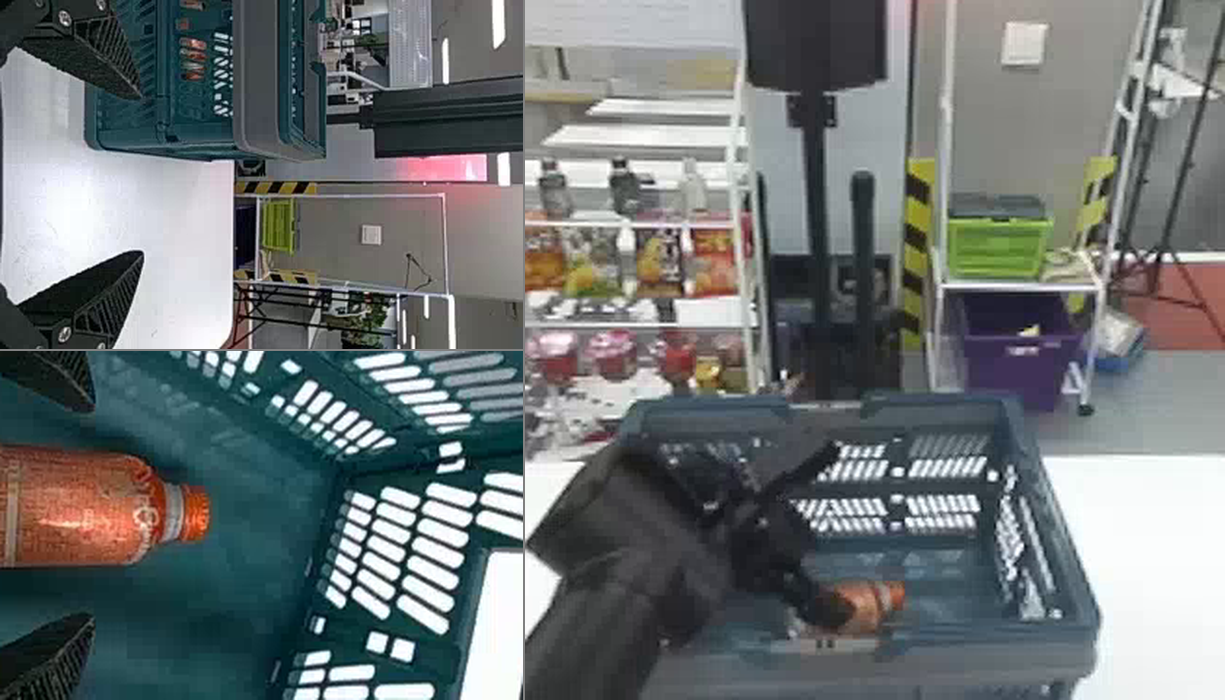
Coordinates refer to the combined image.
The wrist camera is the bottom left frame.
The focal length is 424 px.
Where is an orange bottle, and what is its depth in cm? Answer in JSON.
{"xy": [59, 507], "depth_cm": 21.0}
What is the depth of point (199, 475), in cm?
32.6
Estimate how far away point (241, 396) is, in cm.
32.4
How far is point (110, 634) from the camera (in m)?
0.294
